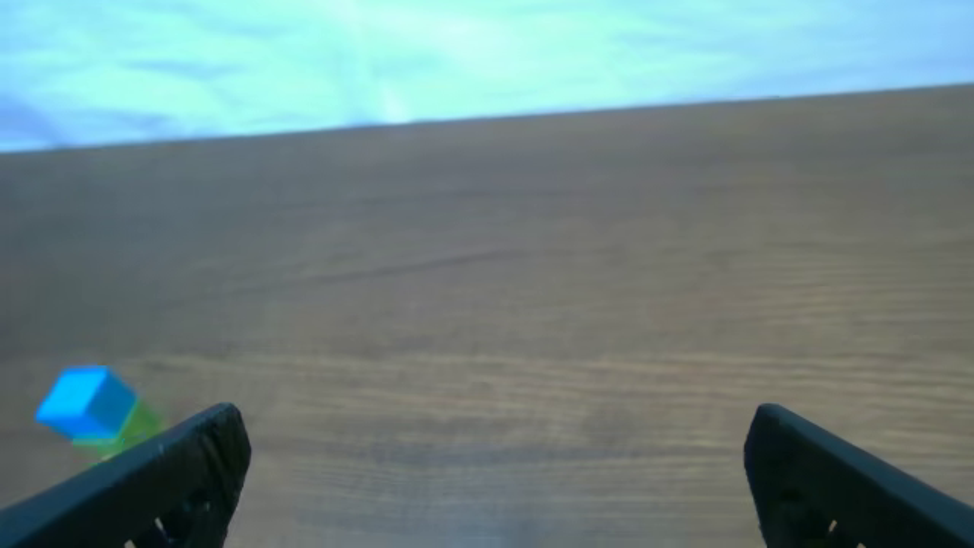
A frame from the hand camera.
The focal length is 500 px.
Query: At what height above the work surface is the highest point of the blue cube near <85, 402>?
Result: roughly 12.8 centimetres
